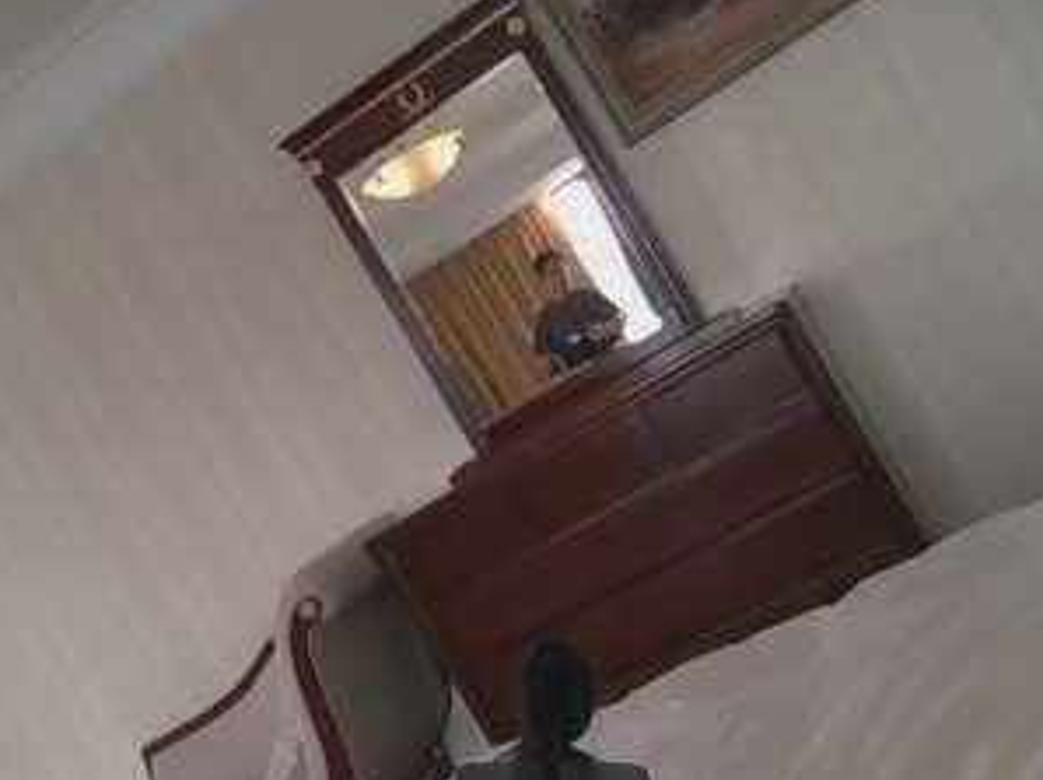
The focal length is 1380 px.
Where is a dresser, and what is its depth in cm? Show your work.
Location: (691, 494)
Edge pixels: (435, 636), (845, 409)
Size in pixels = √((845 − 435)² + (636 − 409)²) = 469 px
True size ≈ 112.0 cm
Distance from the camera = focal length × true size / size in pixels = 1380 × 112.0 / 469 = 329.6 cm
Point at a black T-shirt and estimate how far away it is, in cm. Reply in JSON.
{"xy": [582, 323], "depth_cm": 359.0}
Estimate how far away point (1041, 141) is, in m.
3.251
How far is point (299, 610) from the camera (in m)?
3.138
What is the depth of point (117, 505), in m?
4.075
